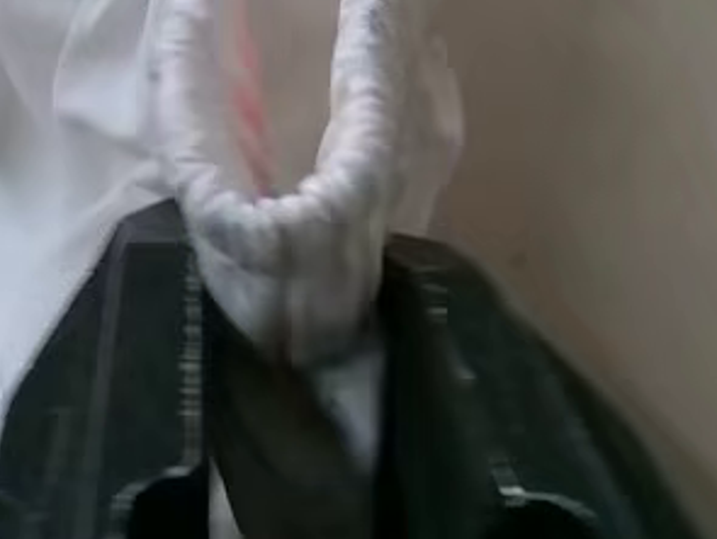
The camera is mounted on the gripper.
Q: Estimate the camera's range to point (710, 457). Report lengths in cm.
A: 11 centimetres
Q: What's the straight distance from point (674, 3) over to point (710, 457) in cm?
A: 6 centimetres
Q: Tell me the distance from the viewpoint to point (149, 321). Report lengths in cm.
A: 7 centimetres
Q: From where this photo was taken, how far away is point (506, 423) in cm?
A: 7 centimetres
